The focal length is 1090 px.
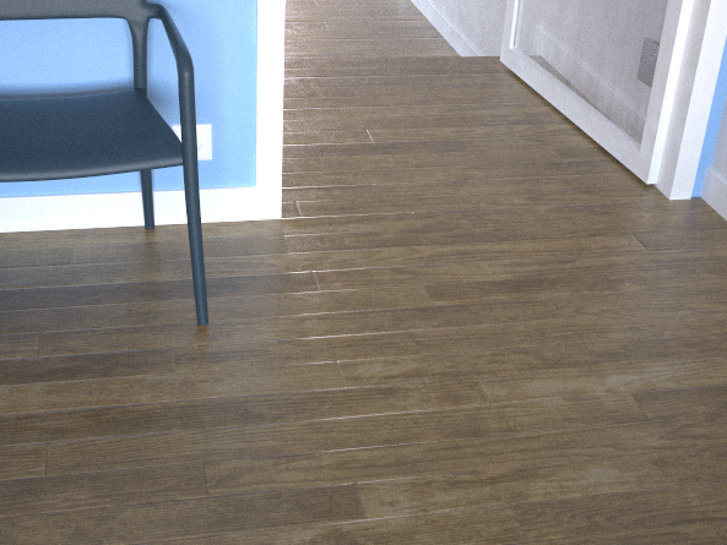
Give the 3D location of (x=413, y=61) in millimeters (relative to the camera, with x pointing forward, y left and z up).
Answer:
(3356, -155, 653)

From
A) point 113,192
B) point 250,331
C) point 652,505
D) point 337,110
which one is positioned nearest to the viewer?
point 652,505

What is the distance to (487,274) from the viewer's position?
7.21ft

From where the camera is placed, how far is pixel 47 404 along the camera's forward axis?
1.75m

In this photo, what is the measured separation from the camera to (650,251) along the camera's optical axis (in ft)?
7.63

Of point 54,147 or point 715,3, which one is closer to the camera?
point 54,147

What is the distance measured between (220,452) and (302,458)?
0.13 meters

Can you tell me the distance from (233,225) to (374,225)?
0.31 metres

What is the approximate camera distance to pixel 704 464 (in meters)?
1.70

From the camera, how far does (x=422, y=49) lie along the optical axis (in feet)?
14.4

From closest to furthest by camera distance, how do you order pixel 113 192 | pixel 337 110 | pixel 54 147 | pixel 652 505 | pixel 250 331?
1. pixel 652 505
2. pixel 54 147
3. pixel 250 331
4. pixel 113 192
5. pixel 337 110

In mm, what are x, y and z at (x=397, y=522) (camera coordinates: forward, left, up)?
(1553, -49, -357)

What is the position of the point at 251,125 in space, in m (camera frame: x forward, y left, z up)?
(2.26, 0.23, 0.31)

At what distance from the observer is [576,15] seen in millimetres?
2895

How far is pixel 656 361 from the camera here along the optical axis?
6.40ft

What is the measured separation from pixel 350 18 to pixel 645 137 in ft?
7.76

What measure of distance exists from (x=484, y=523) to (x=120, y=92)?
3.49 ft

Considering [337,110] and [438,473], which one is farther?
[337,110]

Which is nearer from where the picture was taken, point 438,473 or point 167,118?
point 438,473

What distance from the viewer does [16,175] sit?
5.78 ft

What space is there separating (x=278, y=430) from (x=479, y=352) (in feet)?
1.40

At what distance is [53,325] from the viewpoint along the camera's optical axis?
195cm

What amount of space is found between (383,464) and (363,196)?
952mm
